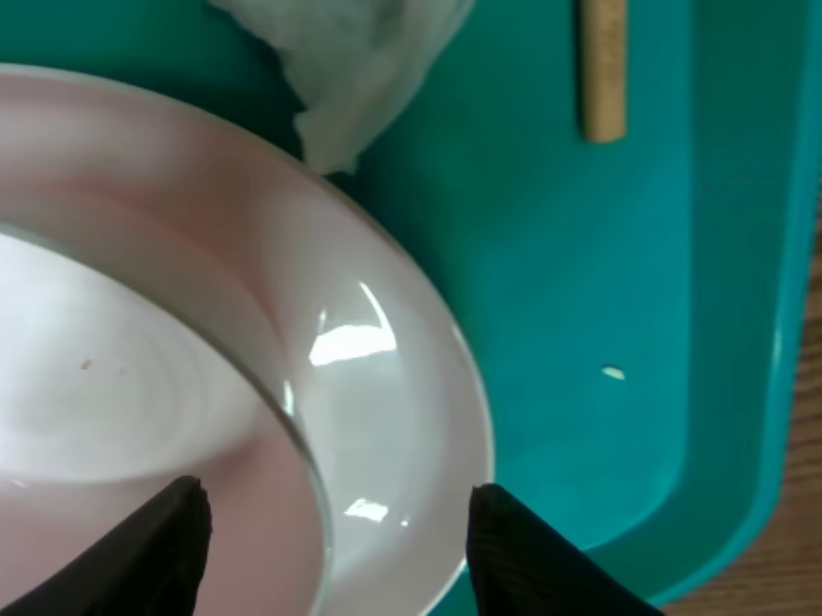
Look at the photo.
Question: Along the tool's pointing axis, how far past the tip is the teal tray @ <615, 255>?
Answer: about 0.04 m

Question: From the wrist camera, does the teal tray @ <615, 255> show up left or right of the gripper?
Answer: right

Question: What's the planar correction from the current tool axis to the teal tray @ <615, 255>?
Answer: right 0.06 m, then up 0.03 m

